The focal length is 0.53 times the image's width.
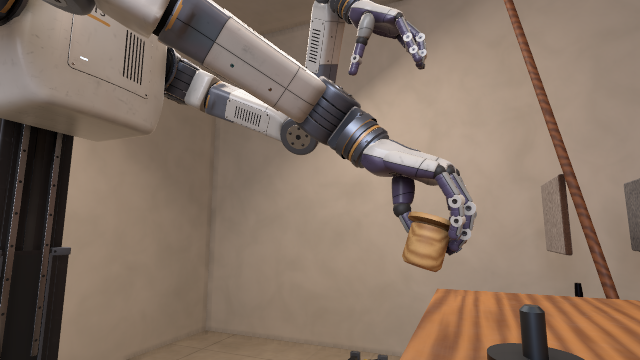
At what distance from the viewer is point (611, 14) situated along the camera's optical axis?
8.182 ft

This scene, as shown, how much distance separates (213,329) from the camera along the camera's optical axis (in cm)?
340.1

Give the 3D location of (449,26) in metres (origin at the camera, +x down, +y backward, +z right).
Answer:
(-1.284, -2.927, 1.083)

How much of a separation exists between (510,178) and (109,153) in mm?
2984

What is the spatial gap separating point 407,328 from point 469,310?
215.5cm

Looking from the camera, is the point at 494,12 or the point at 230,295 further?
the point at 230,295

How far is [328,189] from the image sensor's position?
3142 mm

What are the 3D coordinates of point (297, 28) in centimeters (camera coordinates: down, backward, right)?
(-152.0, -351.1, -22.6)

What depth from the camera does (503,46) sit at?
2742 mm

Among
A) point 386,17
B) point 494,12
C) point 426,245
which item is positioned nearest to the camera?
point 426,245

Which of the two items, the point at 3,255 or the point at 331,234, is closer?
the point at 3,255

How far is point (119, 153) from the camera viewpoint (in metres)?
2.676

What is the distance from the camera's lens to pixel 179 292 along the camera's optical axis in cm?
315.3

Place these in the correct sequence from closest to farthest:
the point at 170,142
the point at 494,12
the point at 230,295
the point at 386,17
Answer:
the point at 386,17 < the point at 494,12 < the point at 170,142 < the point at 230,295

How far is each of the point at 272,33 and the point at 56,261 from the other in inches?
132.16

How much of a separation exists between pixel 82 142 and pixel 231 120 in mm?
2116

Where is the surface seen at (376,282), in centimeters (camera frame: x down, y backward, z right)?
(84.0, -286.6, 46.3)

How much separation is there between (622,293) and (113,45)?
3001 mm

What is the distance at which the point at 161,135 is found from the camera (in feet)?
10.043

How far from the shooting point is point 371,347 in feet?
9.219

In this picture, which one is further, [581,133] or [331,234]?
[331,234]

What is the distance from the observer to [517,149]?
8.545 ft

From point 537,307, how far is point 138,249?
293.6cm
